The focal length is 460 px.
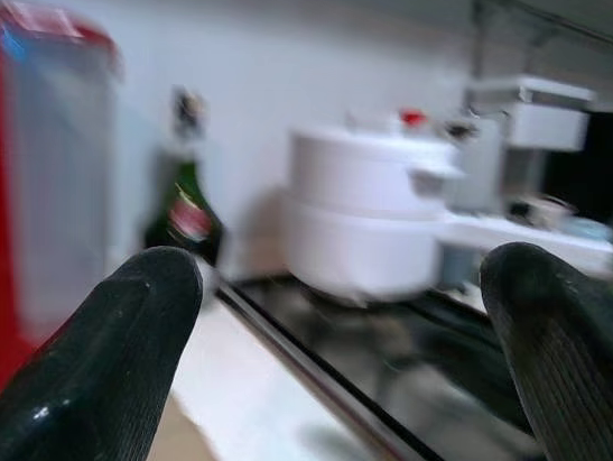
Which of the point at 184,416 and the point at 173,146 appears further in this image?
the point at 173,146

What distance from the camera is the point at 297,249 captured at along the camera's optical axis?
51.4cm

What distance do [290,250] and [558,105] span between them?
24.22 inches

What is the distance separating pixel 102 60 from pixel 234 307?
0.30 metres

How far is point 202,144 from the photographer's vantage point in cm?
57.3

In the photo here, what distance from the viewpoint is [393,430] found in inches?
13.68

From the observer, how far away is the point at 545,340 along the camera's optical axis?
0.251 ft

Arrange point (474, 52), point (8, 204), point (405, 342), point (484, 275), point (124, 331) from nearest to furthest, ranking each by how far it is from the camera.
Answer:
point (124, 331) → point (484, 275) → point (8, 204) → point (405, 342) → point (474, 52)

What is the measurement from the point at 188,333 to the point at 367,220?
0.39 meters

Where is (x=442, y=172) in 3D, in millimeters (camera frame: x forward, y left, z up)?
(459, -136, 58)

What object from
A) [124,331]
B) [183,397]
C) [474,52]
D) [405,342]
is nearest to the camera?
[124,331]

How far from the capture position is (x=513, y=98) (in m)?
0.81

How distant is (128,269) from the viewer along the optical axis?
0.08 m

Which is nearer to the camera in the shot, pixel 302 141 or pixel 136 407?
pixel 136 407

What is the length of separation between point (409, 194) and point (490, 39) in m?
0.56

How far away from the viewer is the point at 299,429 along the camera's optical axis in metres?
0.35

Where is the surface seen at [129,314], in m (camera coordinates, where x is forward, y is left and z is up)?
(0.068, 0.026, -0.013)

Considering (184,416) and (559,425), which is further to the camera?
(184,416)

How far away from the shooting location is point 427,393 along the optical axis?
386mm

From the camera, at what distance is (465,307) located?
1.898 ft

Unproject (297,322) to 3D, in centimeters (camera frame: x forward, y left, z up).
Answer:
(50.0, 1.0, -10.1)

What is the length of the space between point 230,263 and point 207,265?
10.5 centimetres

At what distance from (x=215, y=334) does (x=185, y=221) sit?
0.411 ft
